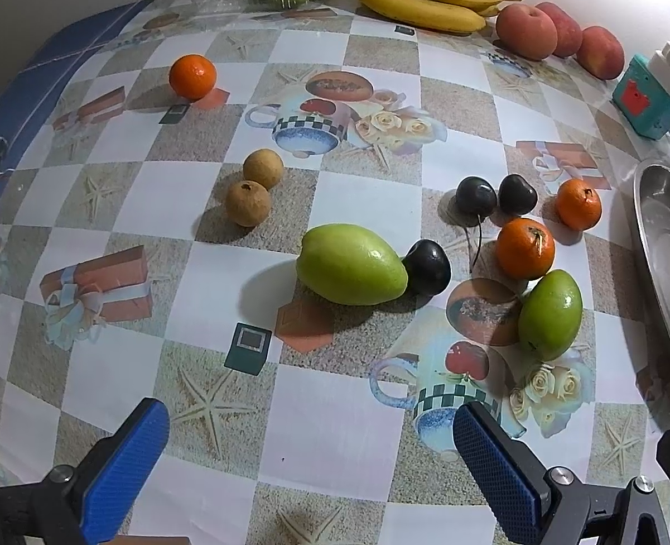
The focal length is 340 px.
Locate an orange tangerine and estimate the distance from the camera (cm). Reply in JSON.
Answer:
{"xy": [524, 248], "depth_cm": 16.8}

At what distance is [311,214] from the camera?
20.2 cm

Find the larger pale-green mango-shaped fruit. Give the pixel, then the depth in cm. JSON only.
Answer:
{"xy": [350, 272], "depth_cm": 15.4}

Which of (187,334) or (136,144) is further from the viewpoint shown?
(136,144)

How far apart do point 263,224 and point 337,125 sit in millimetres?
94

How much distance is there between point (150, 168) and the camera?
0.708 feet

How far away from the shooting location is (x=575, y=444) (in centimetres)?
15.1

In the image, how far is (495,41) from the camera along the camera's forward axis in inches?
12.00

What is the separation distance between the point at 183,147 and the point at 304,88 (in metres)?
0.10

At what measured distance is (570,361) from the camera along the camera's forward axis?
6.76 inches

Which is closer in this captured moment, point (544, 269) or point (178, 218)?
point (544, 269)

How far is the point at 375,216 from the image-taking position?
20.3 centimetres

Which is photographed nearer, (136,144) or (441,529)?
(441,529)

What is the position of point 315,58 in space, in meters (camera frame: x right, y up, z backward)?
(-0.013, 0.191, -0.263)

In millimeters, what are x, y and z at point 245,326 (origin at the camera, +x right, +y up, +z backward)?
(-47, -28, -174)

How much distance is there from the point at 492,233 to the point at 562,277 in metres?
0.06

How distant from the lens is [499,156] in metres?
0.23

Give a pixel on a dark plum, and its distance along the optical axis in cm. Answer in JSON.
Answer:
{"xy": [427, 268], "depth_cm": 16.8}

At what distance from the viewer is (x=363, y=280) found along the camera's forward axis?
6.11 inches

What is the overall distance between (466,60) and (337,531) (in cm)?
38.5

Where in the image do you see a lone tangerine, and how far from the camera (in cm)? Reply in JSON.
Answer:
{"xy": [192, 76], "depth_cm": 21.9}
